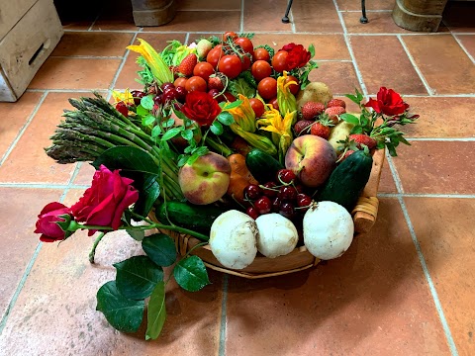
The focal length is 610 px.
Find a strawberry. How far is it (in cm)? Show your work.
Position in the image: (363, 140)
Edge pixels: (349, 135), (375, 144)
Apparent size = √((375 - 349)² + (144 - 135)²) = 28 px
Real size ≈ 4.0 cm
Distance = focal length · real size / apparent size = 610 · 4.0 / 28 = 87.1 cm
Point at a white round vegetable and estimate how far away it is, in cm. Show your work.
Position in the image: (234, 239)
Edge pixels: (232, 210), (237, 268)
Apparent size = √((237 - 232)² + (268 - 210)²) = 58 px
Real size ≈ 8.0 cm
Distance = focal length · real size / apparent size = 610 · 8.0 / 58 = 84.1 cm
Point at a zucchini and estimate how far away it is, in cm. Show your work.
Position in the image: (188, 216)
Edge pixels: (155, 212), (221, 214)
Apparent size = √((221 - 155)² + (214 - 212)²) = 66 px
Real size ≈ 9.6 cm
Distance = focal length · real size / apparent size = 610 · 9.6 / 66 = 88.7 cm
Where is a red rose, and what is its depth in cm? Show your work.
Position in the image: (105, 200)
Edge pixels: (85, 221), (126, 178)
Apparent size = √((126 - 85)² + (221 - 178)²) = 59 px
Real size ≈ 7.5 cm
Distance = focal length · real size / apparent size = 610 · 7.5 / 59 = 77.5 cm
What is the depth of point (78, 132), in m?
0.82
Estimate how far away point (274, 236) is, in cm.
83.4
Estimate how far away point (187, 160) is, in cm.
86.0
